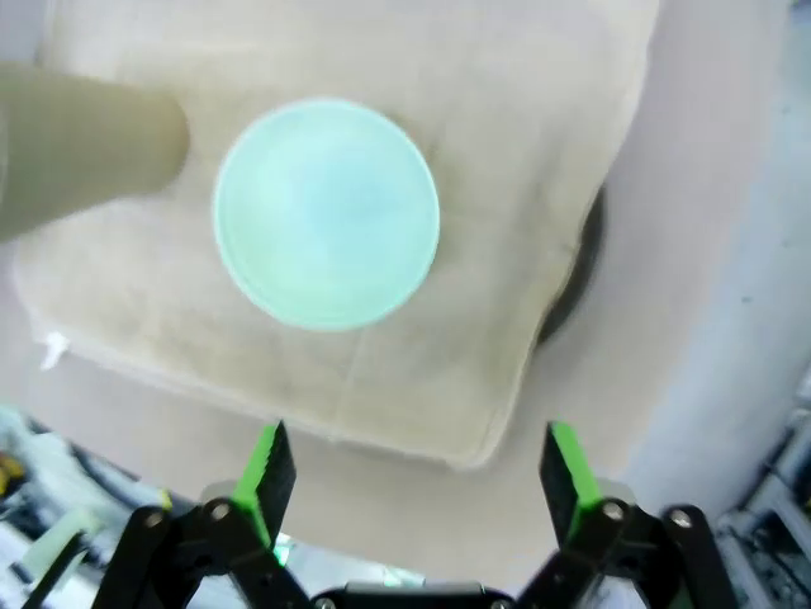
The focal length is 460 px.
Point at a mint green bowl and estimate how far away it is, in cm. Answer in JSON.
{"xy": [327, 206], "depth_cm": 25.4}
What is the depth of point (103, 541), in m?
0.620
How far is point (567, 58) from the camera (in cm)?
21.4
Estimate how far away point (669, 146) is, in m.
0.237
